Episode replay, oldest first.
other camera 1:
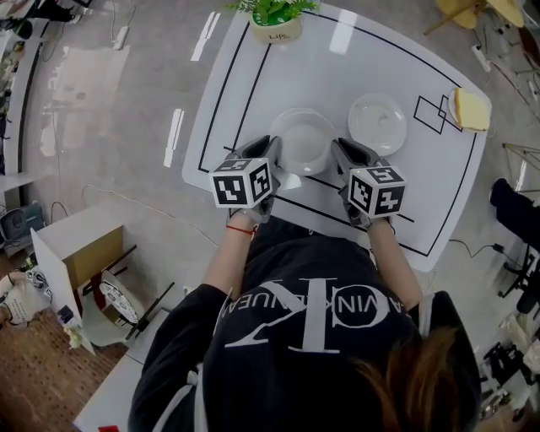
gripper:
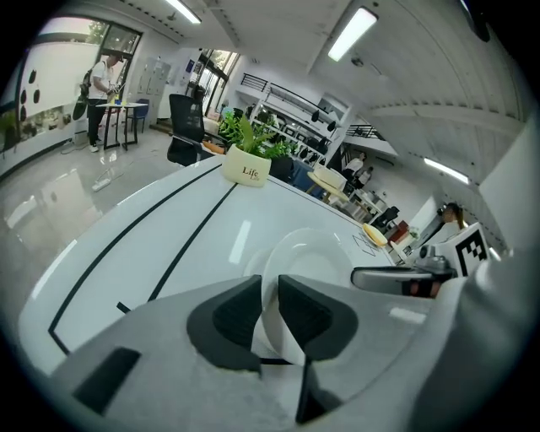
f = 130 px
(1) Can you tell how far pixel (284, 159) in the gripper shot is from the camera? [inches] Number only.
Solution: 73.2
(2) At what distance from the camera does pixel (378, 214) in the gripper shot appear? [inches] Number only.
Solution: 110.9
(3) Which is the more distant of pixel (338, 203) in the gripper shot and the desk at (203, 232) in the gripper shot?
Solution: pixel (338, 203) in the gripper shot
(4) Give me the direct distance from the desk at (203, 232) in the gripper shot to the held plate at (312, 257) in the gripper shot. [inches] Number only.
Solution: 5.7
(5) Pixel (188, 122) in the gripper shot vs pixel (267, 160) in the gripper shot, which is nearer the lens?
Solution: pixel (267, 160) in the gripper shot
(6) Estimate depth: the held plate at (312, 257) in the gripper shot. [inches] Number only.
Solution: 5.7
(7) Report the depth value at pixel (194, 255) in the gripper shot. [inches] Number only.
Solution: 5.2
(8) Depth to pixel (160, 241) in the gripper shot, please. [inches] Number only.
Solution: 4.8
